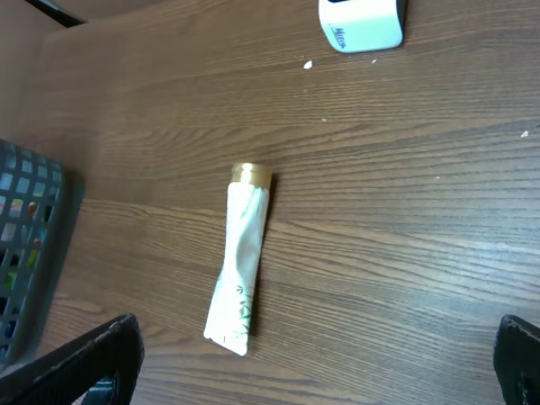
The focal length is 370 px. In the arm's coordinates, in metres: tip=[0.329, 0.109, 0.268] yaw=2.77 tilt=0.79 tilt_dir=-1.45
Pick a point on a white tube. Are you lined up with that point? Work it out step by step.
White tube: pixel (248, 191)
Where the gripper would land, going straight down: (443, 305)
Offset right in the image ≈ -0.200 m
Offset up in the image ≈ 0.122 m
Image right, in the arm's axes = (cos(yaw), sin(yaw)) = (cos(2.77), sin(2.77)) = (-0.932, 0.363)
Image up, in the arm's axes = (-sin(yaw), cos(yaw)) = (-0.363, -0.932)
Move = offset right × image right + offset up × image up = -0.200 × (-0.932, 0.363) + 0.122 × (-0.363, -0.932) = (0.142, -0.186) m
New position = tip + move = (0.329, 0.109) + (0.142, -0.186) = (0.471, -0.077) m
Length of the move = √(0.142² + (-0.186)²) = 0.234 m
Lined up (within 0.02 m)? 0.234 ≥ 0.02, so no
